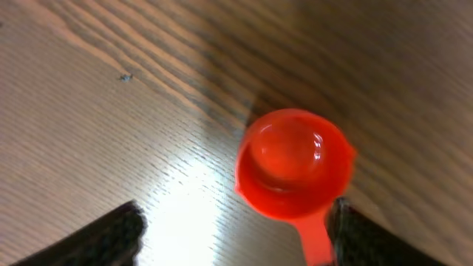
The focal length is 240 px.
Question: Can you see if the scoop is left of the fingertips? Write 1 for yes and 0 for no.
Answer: 0

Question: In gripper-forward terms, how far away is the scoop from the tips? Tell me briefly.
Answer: Something like 0.068 m.

